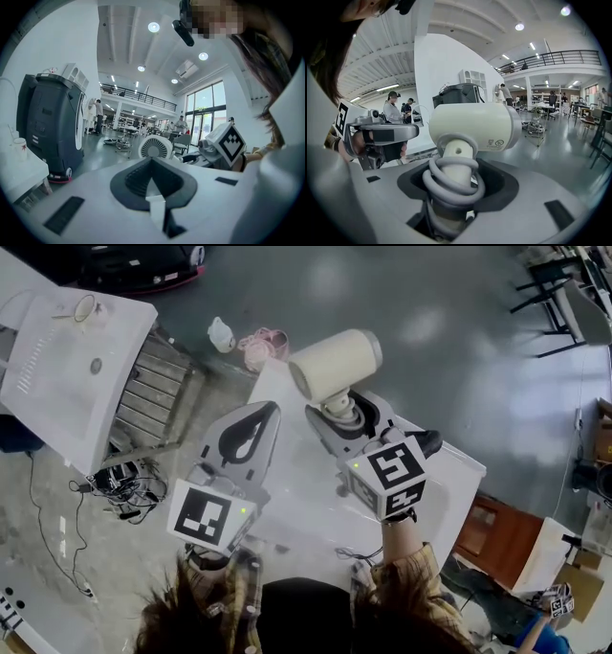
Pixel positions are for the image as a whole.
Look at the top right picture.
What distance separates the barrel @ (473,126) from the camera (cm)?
The camera is 9.0cm from the barrel @ (473,126).

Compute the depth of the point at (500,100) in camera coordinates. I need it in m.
Looks like 3.044m.

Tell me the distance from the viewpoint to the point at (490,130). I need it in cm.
Close to 8.8cm.

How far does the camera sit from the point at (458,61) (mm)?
It's 1914mm away.

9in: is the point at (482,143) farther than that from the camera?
no

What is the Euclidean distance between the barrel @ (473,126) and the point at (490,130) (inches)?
About 0.9in.

